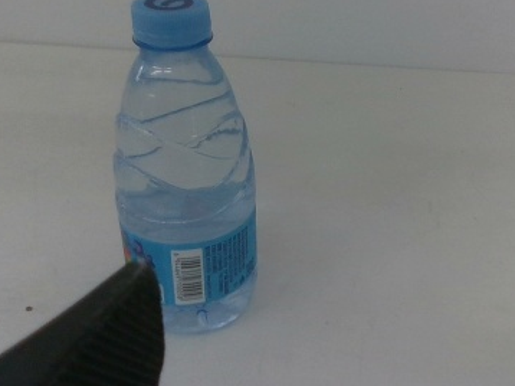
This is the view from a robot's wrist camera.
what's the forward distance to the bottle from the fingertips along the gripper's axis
roughly 165 millimeters
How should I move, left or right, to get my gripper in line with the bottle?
left
